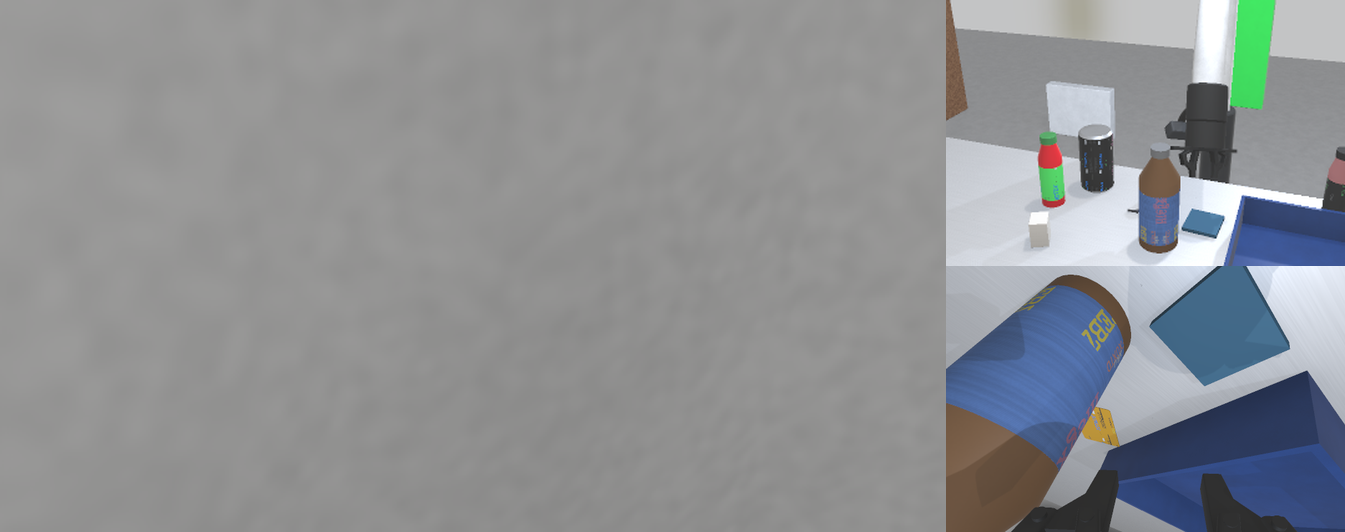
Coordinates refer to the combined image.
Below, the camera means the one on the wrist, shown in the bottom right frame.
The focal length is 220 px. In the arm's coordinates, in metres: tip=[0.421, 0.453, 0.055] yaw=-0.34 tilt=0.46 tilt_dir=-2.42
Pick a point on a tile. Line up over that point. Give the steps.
Tile: at (1221, 324)
Going straight down, the gripper lands at: (1197, 344)
Error right in the image ≈ 0.012 m
Error up in the image ≈ 0.016 m
Image right, in the arm's axes = (cos(yaw), sin(yaw)) = (cos(-0.34), sin(-0.34)) = (0.943, -0.333)
Image up, in the arm's axes = (-sin(yaw), cos(yaw)) = (0.333, 0.943)
Move = error right · image right + error up · image up = 0.012 · (0.943, -0.333) + 0.016 · (0.333, 0.943) = (0.017, 0.011) m
Target = tip + move = (0.421, 0.453) + (0.017, 0.011) = (0.438, 0.464) m
Length of the move = √(0.017² + 0.011²) = 0.02025 m
Lined up before moving (within 0.02 m)? 0.02025 ≥ 0.02, so no
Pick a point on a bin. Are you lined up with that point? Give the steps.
Bin: at (1267, 482)
Going straight down, the gripper lands at: (1197, 344)
Error right in the image ≈ 0.115 m
Error up in the image ≈ -0.183 m
Image right, in the arm's axes = (cos(yaw), sin(yaw)) = (cos(-0.34), sin(-0.34)) = (0.943, -0.333)
Image up, in the arm's axes = (-sin(yaw), cos(yaw)) = (0.333, 0.943)
Move = error right · image right + error up · image up = 0.115 · (0.943, -0.333) + (-0.183) · (0.333, 0.943) = (0.048, -0.211) m
Target = tip + move = (0.421, 0.453) + (0.048, -0.211) = (0.469, 0.242) m
Length of the move = √(0.048² + (-0.211)²) = 0.216 m
Lined up (within 0.02 m)? 0.216 ≥ 0.02, so no
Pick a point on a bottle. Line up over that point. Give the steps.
Bottle: at (1016, 413)
Going straight down, the gripper lands at: (1197, 344)
Error right in the image ≈ -0.059 m
Error up in the image ≈ 0.020 m (measured parallel to the ground, though from here the point appears below the landing spot)
Image right, in the arm's axes = (cos(yaw), sin(yaw)) = (cos(-0.34), sin(-0.34)) = (0.943, -0.333)
Image up, in the arm's axes = (-sin(yaw), cos(yaw)) = (0.333, 0.943)
Move = error right · image right + error up · image up = -0.059 · (0.943, -0.333) + 0.020 · (0.333, 0.943) = (-0.049, 0.039) m
Target = tip + move = (0.421, 0.453) + (-0.049, 0.039) = (0.372, 0.492) m
Length of the move = √((-0.049)² + 0.039²) = 0.063 m
Lined up before moving (within 0.02 m)? 0.063 ≥ 0.02, so no
